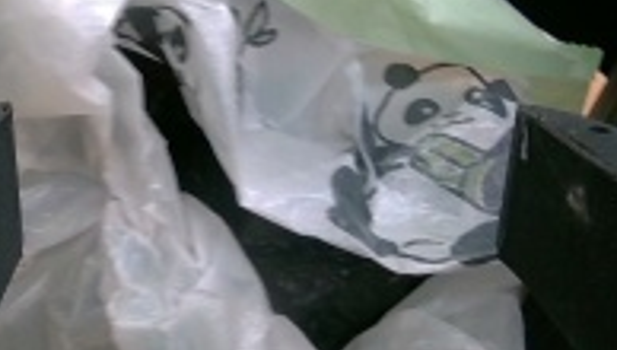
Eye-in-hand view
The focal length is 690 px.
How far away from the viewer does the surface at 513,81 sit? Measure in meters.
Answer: about 0.195 m
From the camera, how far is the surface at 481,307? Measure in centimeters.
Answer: about 18.2 cm
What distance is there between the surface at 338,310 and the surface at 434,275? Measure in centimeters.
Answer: about 2.5 cm
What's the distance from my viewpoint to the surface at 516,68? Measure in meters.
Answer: about 0.196 m
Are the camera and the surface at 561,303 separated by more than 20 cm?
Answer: no
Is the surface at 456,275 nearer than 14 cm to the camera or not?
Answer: no
